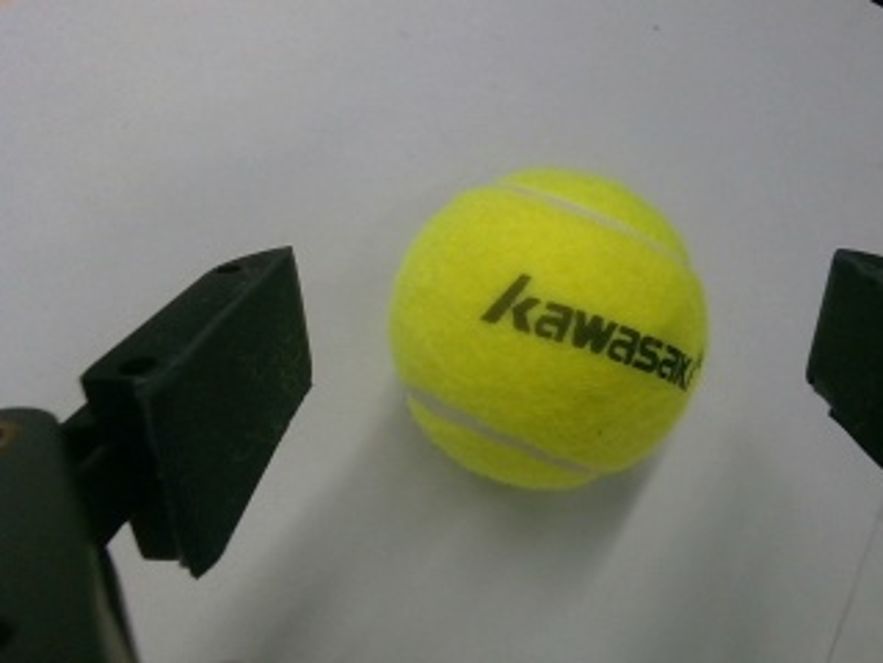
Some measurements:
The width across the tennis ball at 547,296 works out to 59 millimeters.
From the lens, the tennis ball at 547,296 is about 99 millimeters away.
